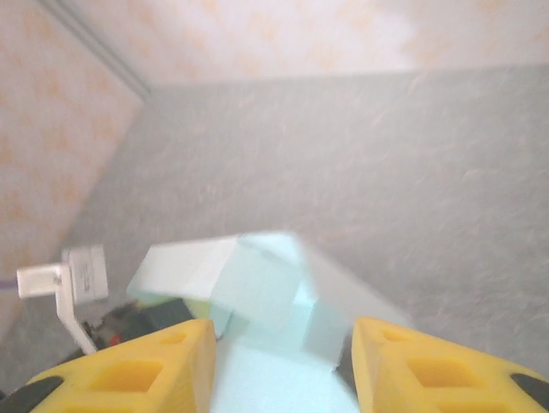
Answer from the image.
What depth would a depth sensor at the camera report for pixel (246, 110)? 608 mm
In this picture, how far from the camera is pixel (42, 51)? 629 mm
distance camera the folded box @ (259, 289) 212 mm
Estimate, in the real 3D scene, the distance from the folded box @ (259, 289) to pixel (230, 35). 472 mm
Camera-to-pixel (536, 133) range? 375 mm
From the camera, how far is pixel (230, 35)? 564 mm
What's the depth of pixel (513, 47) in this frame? 406 mm
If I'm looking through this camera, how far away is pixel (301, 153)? 510 mm
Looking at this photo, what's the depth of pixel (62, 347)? 547 mm
